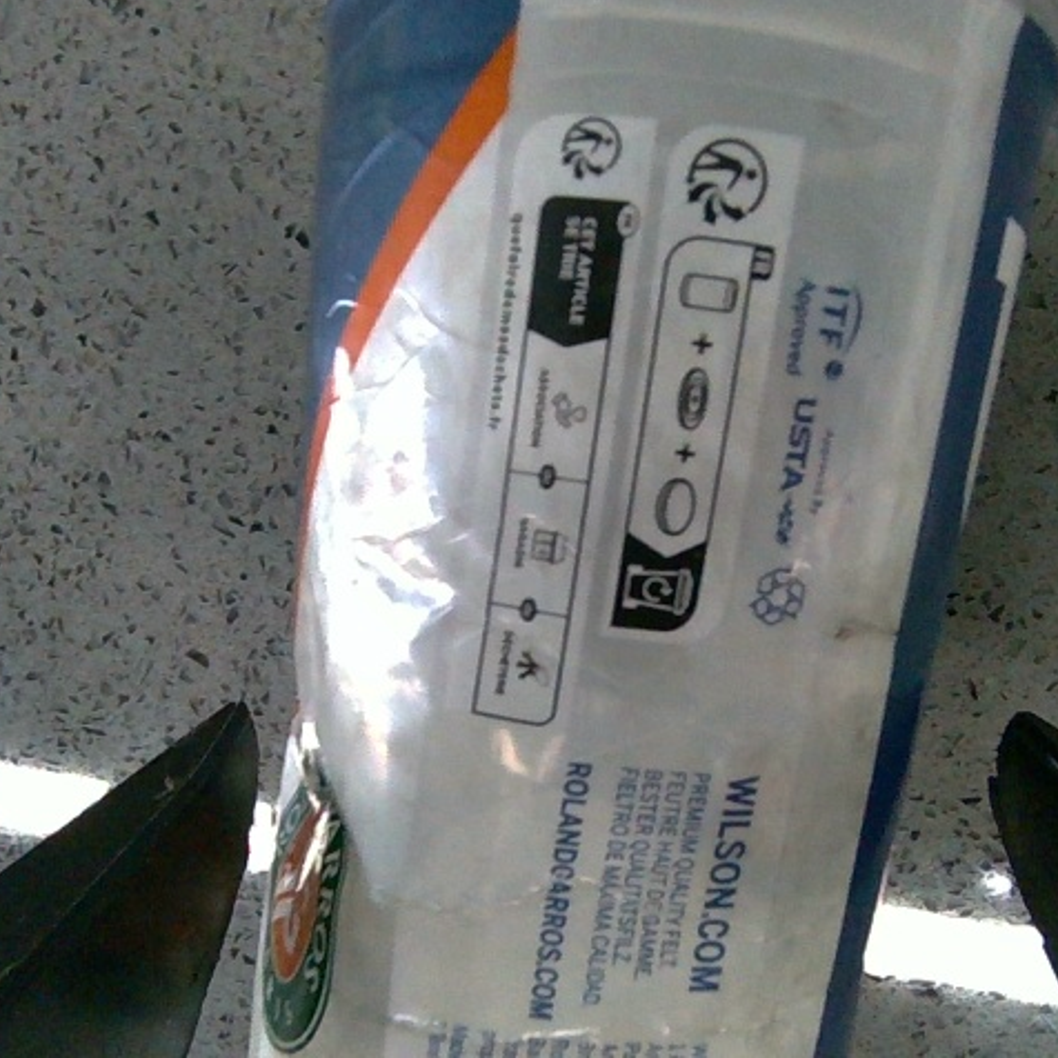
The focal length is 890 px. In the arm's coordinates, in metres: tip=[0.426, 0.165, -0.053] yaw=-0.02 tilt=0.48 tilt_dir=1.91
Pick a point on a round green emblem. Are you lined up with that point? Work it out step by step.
Round green emblem: at (292, 970)
Spot straight below the gripper: (606, 733)
Error right in the image ≈ -0.028 m
Error up in the image ≈ -0.020 m
Image right, in the arm's axes = (cos(yaw), sin(yaw)) = (cos(-0.02), sin(-0.02)) = (1.000, -0.020)
Image up, in the arm's axes = (-sin(yaw), cos(yaw)) = (0.020, 1.000)
Move = error right · image right + error up · image up = -0.028 · (1.000, -0.020) + (-0.020) · (0.020, 1.000) = (-0.028, -0.019) m
Goal = tip + move = (0.426, 0.165) + (-0.028, -0.019) = (0.398, 0.146) m
Distance to move = √((-0.028)² + (-0.019)²) = 0.034 m
Lined up (within 0.02 m)? 0.034 ≥ 0.02, so no
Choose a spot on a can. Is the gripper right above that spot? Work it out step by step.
Can: at (672, 547)
Spot straight below the gripper: (606, 733)
Error right in the image ≈ 0.008 m
Error up in the image ≈ 0.024 m
Image right, in the arm's axes = (cos(yaw), sin(yaw)) = (cos(-0.02), sin(-0.02)) = (1.000, -0.020)
Image up, in the arm's axes = (-sin(yaw), cos(yaw)) = (0.020, 1.000)
Move = error right · image right + error up · image up = 0.008 · (1.000, -0.020) + 0.024 · (0.020, 1.000) = (0.008, 0.024) m
Goal = tip + move = (0.426, 0.165) + (0.008, 0.024) = (0.434, 0.189) m
Distance to move = √(0.008² + 0.024²) = 0.025 m
Lined up (within 0.02 m)? 0.025 ≥ 0.02, so no
